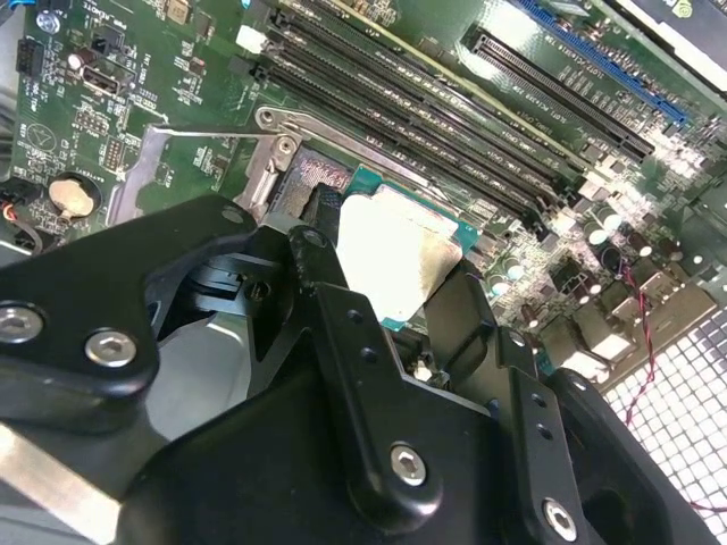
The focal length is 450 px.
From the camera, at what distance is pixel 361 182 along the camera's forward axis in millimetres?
133

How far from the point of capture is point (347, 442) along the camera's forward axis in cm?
6.4

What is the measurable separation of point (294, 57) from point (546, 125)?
10.7cm

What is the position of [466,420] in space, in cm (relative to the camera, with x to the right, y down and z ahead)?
(2.0, 2.9, 8.6)

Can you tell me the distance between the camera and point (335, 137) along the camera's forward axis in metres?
0.193

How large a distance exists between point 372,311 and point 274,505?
43 mm

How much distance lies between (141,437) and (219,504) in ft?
0.053

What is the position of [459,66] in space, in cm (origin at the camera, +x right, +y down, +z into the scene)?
(3.9, -8.0, 17.7)

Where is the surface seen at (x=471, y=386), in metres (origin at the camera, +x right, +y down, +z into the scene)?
(0.028, 0.029, 0.112)

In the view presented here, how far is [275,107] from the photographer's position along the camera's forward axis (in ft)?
0.616

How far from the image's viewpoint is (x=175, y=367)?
222 mm

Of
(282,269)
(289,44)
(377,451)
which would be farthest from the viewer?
(289,44)

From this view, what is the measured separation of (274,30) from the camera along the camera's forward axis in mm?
161

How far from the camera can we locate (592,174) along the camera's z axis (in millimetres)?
179

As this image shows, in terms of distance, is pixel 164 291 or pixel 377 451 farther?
pixel 164 291

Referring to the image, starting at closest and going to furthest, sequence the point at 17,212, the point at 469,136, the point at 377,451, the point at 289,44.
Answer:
the point at 377,451
the point at 289,44
the point at 469,136
the point at 17,212

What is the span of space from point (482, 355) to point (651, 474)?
43mm

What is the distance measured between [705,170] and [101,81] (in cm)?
25.7

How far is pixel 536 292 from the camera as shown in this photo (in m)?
0.241

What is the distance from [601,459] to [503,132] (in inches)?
5.33

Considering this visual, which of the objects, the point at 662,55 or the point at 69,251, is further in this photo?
the point at 662,55

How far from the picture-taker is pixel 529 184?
20.2cm

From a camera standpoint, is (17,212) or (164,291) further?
(17,212)
